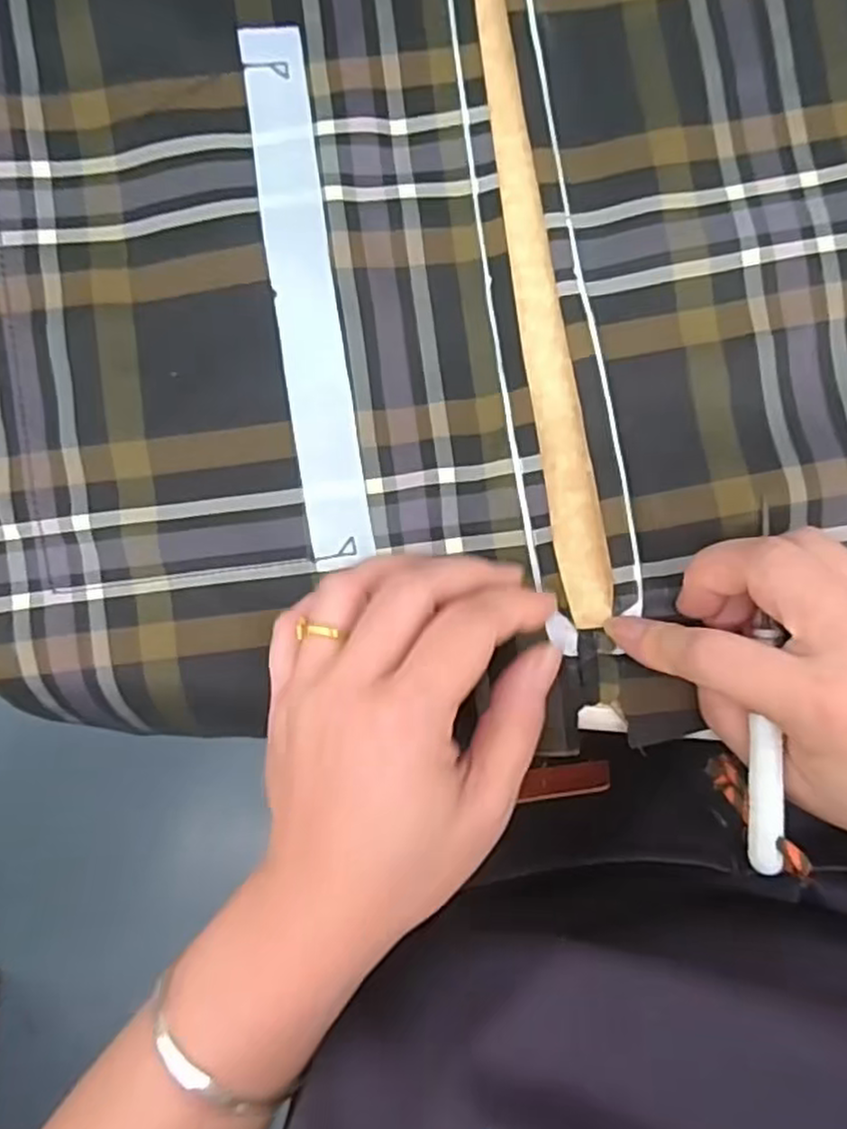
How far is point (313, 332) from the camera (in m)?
0.272
